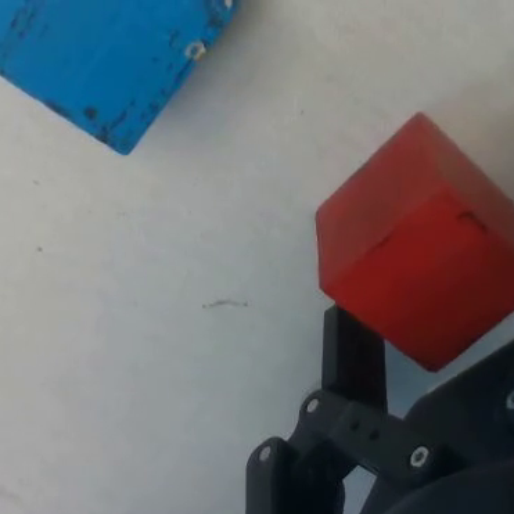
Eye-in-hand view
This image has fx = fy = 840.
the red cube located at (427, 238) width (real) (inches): 2.6
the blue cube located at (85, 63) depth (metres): 0.199
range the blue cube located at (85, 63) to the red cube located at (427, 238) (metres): 0.097
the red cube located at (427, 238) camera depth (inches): 9.3
